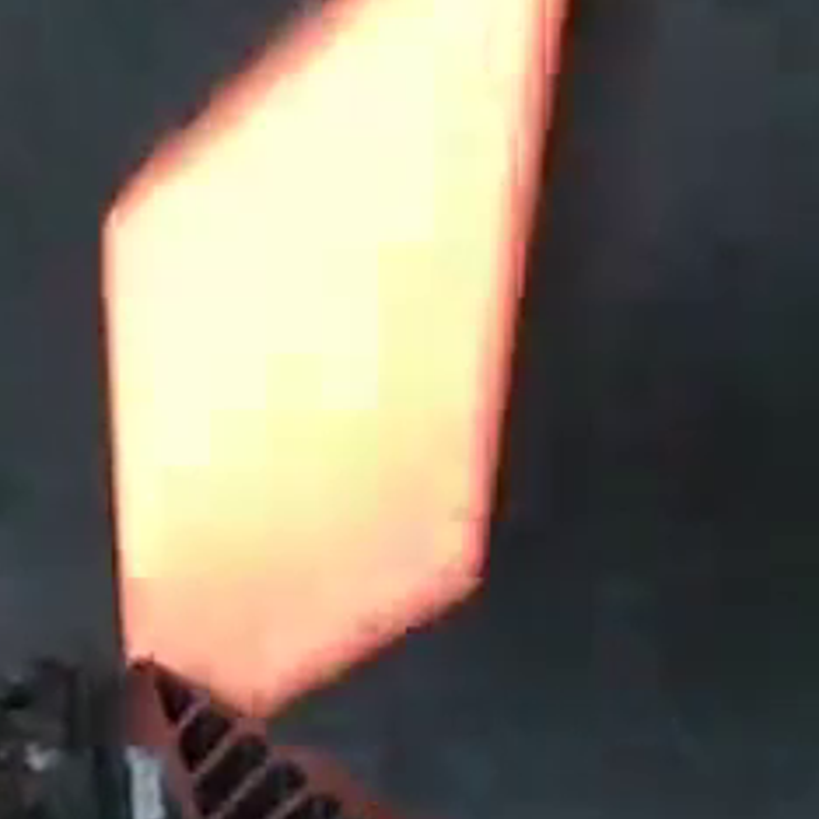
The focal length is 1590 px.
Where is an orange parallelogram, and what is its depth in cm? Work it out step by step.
Location: (316, 257)
Opposite edges: (106, 222), (518, 286)
Size in the image = √((518 − 106)² + (286 − 222)²) = 417 px
True size ≈ 2.9 cm
Depth = focal length × true size ÷ size in the image = 1590 × 2.9 ÷ 417 = 11.1 cm
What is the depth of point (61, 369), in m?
0.12
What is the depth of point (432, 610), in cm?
12.7
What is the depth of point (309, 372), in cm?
11.5
